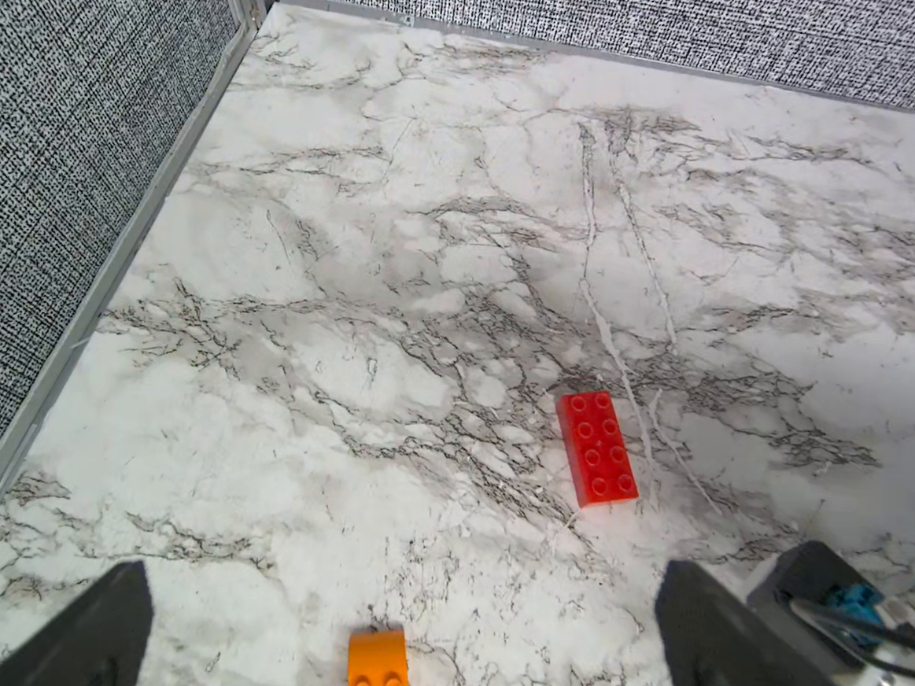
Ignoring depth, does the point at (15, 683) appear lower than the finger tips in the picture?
yes
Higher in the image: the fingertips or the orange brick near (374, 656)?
the fingertips
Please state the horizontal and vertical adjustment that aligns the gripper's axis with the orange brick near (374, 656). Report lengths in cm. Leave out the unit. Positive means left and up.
1.0, -20.3
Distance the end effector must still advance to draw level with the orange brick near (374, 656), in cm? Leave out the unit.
10.5
